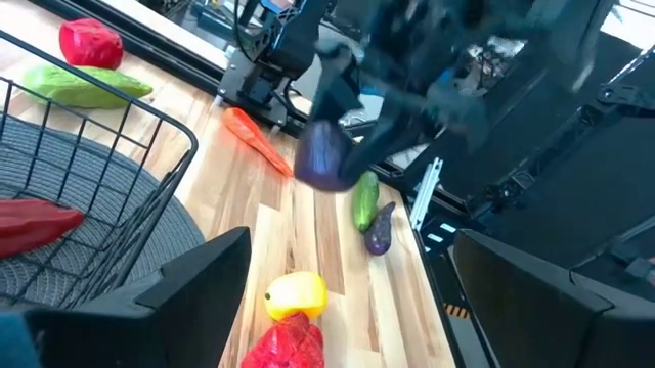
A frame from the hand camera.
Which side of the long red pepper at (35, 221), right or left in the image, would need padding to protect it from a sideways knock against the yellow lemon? Right
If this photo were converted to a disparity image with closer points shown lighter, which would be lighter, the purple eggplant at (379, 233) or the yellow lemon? The yellow lemon
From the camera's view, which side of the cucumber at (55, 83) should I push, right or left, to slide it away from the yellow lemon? Right
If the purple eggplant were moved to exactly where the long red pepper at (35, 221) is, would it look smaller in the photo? No
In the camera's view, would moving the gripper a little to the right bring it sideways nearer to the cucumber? No
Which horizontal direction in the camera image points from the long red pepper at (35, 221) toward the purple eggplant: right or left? Right
